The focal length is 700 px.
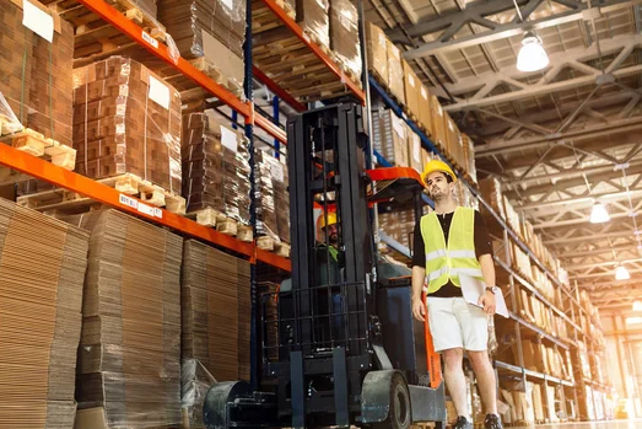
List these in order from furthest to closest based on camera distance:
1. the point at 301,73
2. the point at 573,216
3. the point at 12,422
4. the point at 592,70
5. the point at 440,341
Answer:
1. the point at 573,216
2. the point at 592,70
3. the point at 301,73
4. the point at 440,341
5. the point at 12,422

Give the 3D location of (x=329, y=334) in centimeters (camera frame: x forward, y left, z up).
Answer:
(448, -6, -77)

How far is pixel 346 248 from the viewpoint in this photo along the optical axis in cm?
450

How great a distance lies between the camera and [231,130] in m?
5.94

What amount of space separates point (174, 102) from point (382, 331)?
229cm

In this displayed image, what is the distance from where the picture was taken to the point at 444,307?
450cm

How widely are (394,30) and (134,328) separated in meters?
8.21

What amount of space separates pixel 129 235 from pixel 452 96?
9.96 metres

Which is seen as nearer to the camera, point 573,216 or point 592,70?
point 592,70

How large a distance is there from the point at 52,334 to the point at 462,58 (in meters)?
10.1

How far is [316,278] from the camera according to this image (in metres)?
4.62

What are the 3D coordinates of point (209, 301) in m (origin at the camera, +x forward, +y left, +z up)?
(5.19, 0.83, -0.65)

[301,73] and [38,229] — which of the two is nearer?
[38,229]

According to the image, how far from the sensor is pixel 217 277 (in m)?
5.36

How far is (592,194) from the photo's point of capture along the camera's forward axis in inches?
727

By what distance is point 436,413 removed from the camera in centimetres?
463

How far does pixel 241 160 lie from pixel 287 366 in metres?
2.17

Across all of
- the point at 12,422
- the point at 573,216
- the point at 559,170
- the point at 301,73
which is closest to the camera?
the point at 12,422

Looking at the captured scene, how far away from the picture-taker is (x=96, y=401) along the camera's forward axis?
4.03 meters

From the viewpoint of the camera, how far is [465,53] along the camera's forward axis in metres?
12.3

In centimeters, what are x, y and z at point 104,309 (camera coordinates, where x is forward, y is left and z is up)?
(418, 129, -56)

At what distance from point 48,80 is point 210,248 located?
1737 mm

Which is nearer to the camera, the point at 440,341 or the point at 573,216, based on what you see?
the point at 440,341
